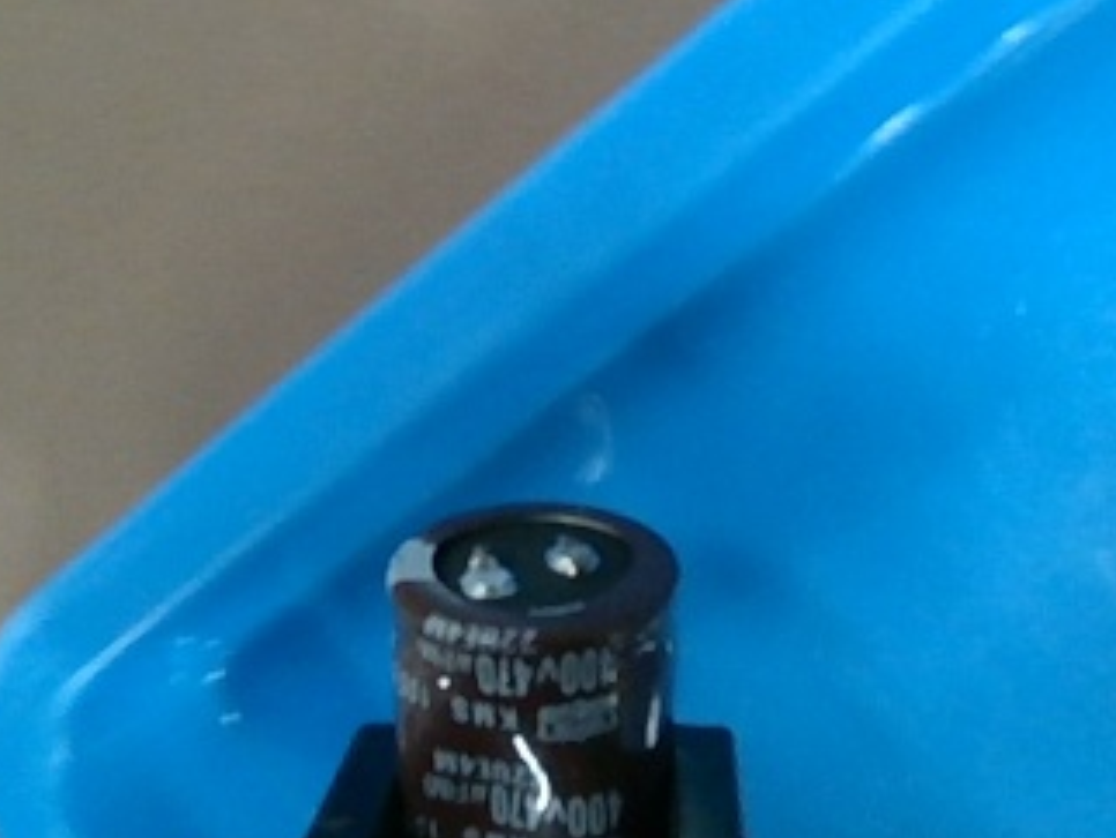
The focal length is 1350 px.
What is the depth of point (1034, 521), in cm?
17.1
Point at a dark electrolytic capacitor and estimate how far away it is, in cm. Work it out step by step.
Pixel: (532, 607)
Opposite edges: (407, 810), (670, 810)
Apparent span = 670 - 407 = 263 px
Physical span ≈ 2.7 cm
Depth = focal length * physical span / apparent span = 1350 * 2.7 / 263 = 13.9 cm
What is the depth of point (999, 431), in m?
0.17
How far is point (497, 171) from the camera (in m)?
0.18
